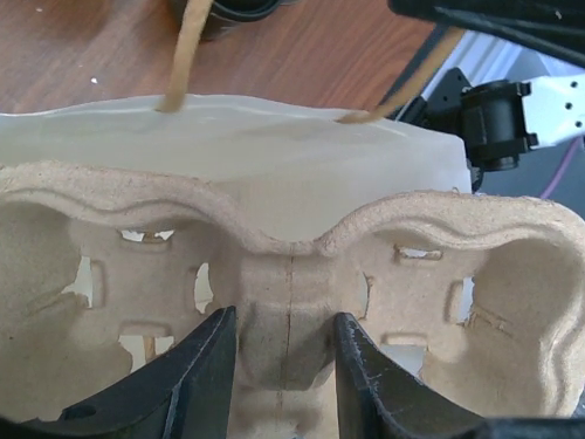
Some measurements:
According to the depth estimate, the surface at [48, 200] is 131 mm from the camera.
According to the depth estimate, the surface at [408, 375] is 87 mm from the camera.
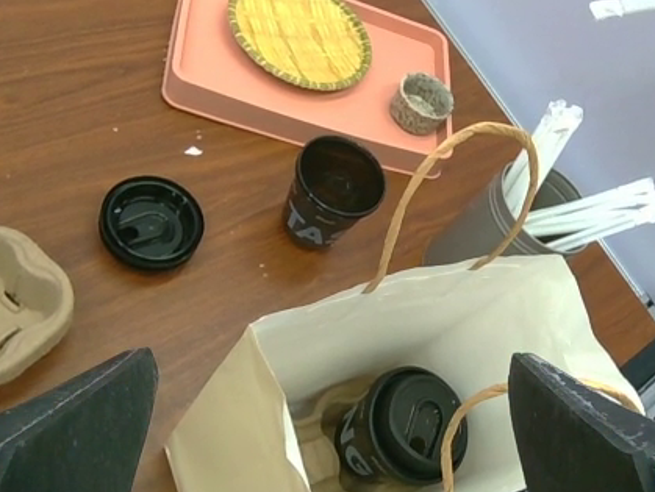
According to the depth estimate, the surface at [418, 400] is 446 mm from the camera.
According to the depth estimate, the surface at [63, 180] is 578 mm from the camera.
